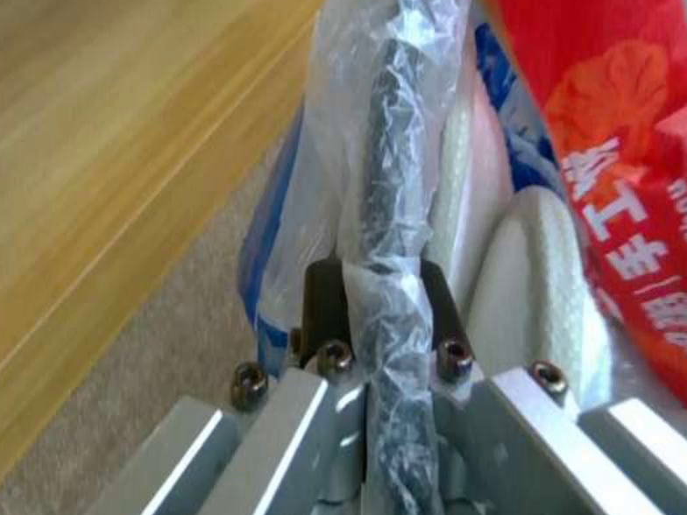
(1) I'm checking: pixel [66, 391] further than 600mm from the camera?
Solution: no
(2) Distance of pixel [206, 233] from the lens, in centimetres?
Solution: 43.2cm
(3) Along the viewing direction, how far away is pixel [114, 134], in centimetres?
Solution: 36.3cm
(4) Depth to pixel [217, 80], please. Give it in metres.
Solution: 0.409m
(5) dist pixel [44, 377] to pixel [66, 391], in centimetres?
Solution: 3.1cm
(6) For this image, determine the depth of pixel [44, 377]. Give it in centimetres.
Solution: 31.0cm
